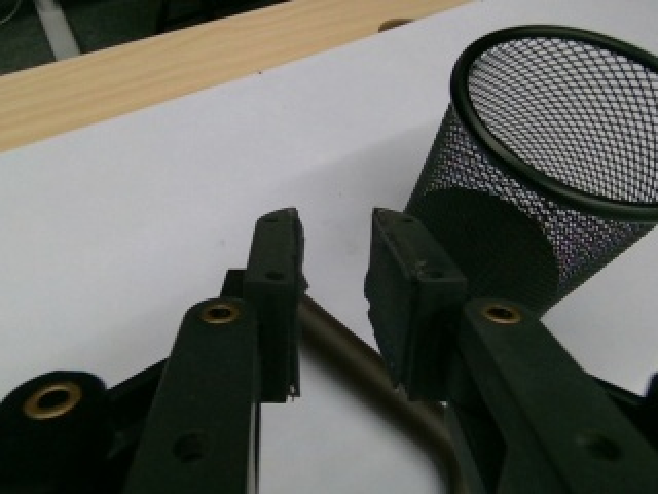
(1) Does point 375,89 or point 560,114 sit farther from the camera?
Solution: Point 375,89.
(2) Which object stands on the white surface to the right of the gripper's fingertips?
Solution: A black mesh cup.
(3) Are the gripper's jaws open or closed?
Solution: The gripper's jaws are open, with a gap between them.
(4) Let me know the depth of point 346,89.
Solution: 291 millimetres.
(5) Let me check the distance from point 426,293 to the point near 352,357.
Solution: 104 millimetres.
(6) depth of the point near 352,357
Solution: 178 millimetres.
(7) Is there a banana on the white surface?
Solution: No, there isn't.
